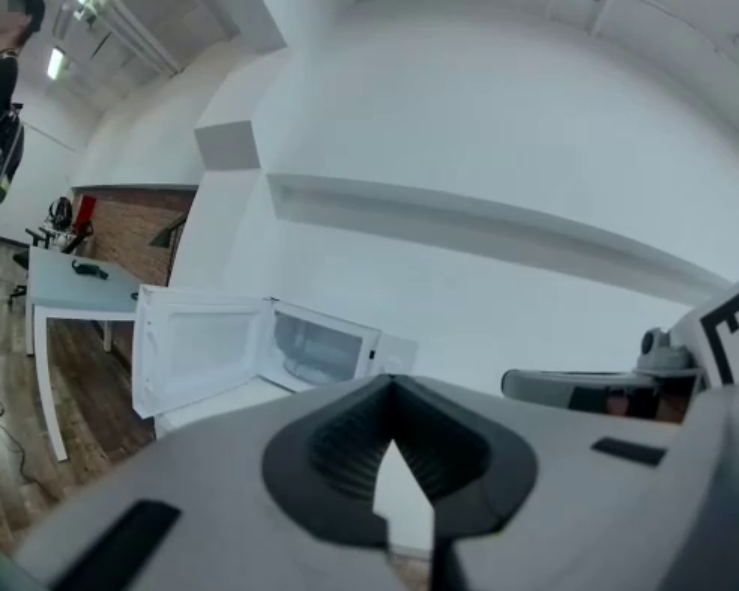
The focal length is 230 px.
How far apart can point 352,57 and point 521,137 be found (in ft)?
3.053

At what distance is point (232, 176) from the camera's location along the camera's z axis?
2.828 ft

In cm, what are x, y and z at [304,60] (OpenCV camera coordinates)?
(-35.7, -110.7, 74.5)

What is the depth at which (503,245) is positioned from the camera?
0.775m

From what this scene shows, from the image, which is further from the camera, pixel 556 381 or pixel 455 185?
pixel 455 185

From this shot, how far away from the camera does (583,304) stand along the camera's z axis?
687 millimetres

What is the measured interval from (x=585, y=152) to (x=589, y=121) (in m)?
0.207

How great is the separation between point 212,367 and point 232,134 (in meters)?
0.882

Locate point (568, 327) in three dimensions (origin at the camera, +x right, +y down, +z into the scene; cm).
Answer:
(77.2, 14.9, 70.0)

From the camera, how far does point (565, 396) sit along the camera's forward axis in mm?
104

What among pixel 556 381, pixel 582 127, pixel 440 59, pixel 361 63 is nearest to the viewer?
pixel 556 381

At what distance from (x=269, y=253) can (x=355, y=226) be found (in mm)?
418

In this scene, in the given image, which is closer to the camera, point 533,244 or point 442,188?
point 442,188

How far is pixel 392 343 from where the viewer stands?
0.531 metres

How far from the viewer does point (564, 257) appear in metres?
0.713

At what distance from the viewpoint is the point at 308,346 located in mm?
837

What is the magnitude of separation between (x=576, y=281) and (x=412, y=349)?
76.7cm

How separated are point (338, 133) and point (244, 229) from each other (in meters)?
0.543

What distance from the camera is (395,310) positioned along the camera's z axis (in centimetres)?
85.5

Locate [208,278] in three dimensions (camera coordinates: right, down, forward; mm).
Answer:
(-663, -51, 843)

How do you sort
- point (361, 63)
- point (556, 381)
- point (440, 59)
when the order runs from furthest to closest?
point (361, 63) > point (440, 59) > point (556, 381)

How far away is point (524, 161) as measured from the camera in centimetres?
60.0

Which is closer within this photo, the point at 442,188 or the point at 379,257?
the point at 442,188
